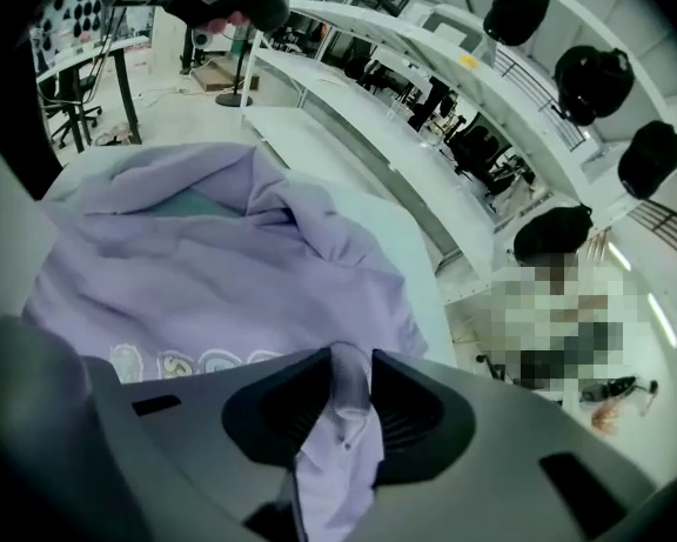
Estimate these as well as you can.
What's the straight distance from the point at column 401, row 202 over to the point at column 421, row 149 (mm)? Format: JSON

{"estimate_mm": 529}

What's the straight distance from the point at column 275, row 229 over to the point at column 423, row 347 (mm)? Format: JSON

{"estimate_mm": 219}

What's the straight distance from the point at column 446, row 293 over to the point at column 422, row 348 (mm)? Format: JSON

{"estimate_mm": 611}

